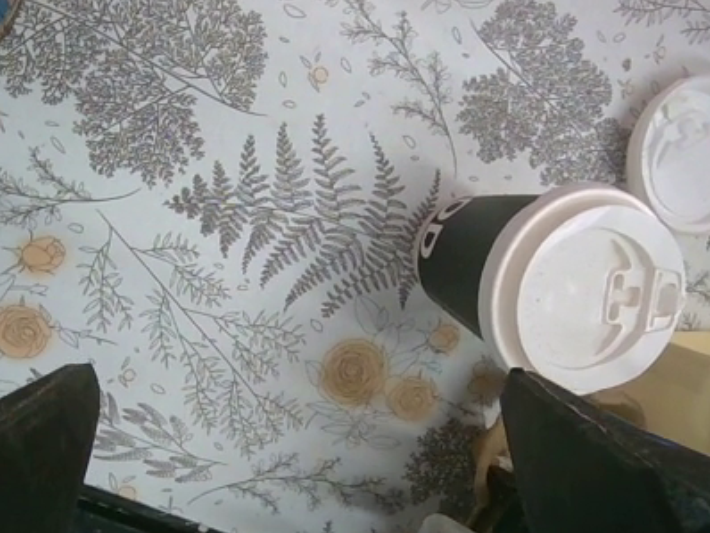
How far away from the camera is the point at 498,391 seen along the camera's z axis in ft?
1.389

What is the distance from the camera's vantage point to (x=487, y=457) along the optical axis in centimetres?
37.8

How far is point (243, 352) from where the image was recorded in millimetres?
365

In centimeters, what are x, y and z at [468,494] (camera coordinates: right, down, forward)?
(7.0, 14.1, 43.2)

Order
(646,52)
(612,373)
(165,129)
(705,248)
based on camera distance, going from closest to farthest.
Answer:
1. (612,373)
2. (165,129)
3. (646,52)
4. (705,248)

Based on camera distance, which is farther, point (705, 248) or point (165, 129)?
point (705, 248)

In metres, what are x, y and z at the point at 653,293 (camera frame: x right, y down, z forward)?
(0.123, 0.011, 0.295)

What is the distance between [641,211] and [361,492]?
0.735 ft

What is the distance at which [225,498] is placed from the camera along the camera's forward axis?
0.377m

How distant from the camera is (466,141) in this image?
0.385 m

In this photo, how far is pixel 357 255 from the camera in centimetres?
37.7

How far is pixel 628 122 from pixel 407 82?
0.460ft

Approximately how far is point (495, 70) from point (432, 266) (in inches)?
4.51

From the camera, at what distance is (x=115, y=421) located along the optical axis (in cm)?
34.9

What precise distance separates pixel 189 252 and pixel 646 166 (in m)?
0.262

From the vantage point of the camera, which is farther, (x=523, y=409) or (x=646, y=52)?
(x=646, y=52)

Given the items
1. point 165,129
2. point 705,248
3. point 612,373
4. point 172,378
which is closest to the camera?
point 612,373

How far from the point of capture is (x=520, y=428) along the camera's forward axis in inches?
5.55

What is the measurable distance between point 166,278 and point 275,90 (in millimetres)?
108

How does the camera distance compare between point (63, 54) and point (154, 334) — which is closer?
point (63, 54)

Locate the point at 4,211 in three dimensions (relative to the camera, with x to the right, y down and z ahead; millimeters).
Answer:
(-162, -26, 314)

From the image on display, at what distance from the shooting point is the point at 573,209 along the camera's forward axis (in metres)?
0.282

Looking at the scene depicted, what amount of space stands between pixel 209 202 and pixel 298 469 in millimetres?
158
